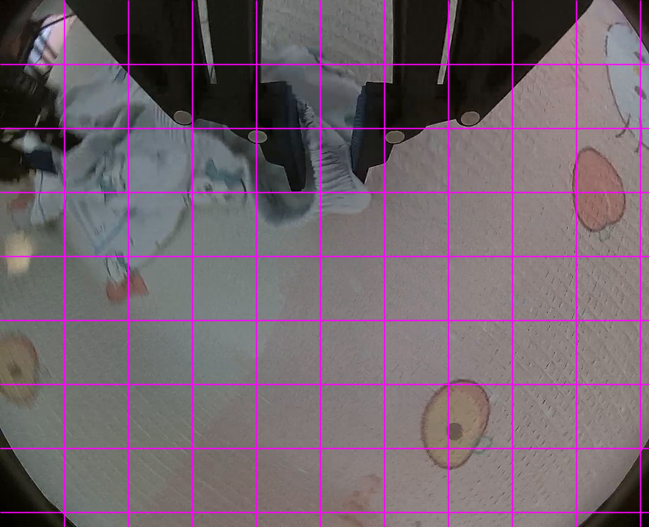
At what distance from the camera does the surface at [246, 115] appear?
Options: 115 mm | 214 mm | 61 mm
61 mm
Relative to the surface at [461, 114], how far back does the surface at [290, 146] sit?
22 mm
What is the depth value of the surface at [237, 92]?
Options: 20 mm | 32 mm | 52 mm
52 mm
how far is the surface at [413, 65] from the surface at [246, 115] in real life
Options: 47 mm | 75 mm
47 mm
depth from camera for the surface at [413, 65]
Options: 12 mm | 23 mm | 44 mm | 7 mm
44 mm
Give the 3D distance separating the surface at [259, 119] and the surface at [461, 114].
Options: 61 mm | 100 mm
61 mm
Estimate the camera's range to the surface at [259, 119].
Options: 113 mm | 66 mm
66 mm
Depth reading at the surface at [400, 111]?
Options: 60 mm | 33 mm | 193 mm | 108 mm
60 mm
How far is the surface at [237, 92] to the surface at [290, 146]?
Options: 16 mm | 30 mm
30 mm
